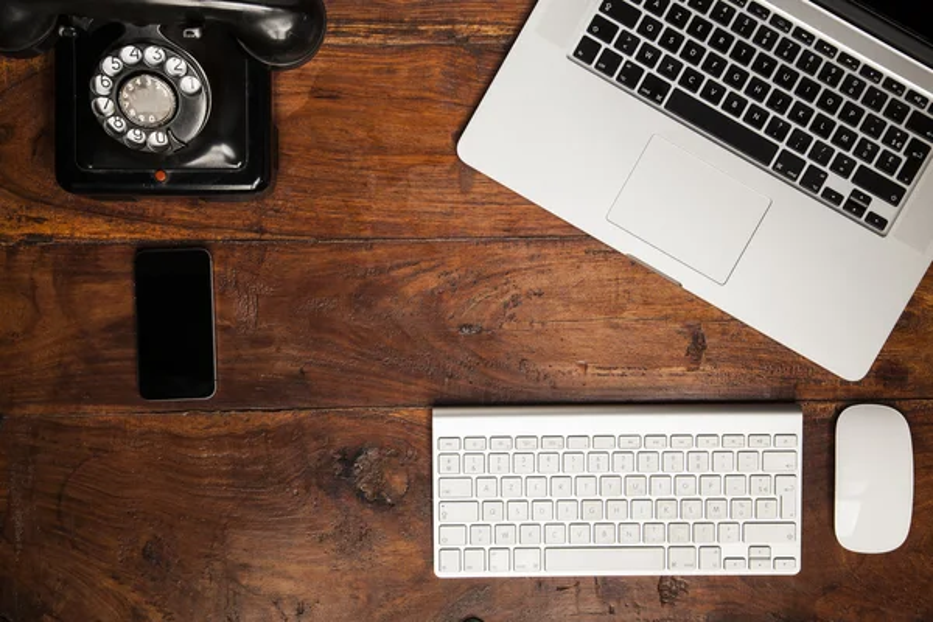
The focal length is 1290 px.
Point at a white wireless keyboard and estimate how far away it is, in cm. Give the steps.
Location: (619, 490)
Edges: (436, 493), (800, 490)
Size in pixels = sqrt((800 - 436)^2 + (493 - 490)^2) = 364 px
Physical size ≈ 28.2 cm
Distance = focal length * physical size / size in pixels = 1290 * 28.2 / 364 = 99.9 cm
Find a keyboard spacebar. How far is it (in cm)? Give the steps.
Location: (604, 560)
Edges: (545, 560), (663, 559)
Size in pixels = sqrt((663 - 545)^2 + (560 - 559)^2) = 118 px
Physical size ≈ 9.2 cm
Distance = focal length * physical size / size in pixels = 1290 * 9.2 / 118 = 100.6 cm
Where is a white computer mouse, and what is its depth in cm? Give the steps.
Location: (873, 479)
Edges: (873, 405), (873, 552)
Size in pixels = 552 - 405 = 147 px
Physical size ≈ 11.5 cm
Distance = focal length * physical size / size in pixels = 1290 * 11.5 / 147 = 100.9 cm
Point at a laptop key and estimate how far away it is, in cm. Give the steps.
Location: (722, 128)
Edges: (669, 98), (773, 157)
Size in pixels = sqrt((773 - 669)^2 + (157 - 98)^2) = 120 px
Physical size ≈ 9.0 cm
Distance = focal length * physical size / size in pixels = 1290 * 9.0 / 120 = 96.8 cm
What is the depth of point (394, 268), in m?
1.020
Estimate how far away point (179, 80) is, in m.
0.946
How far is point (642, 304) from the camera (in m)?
1.023
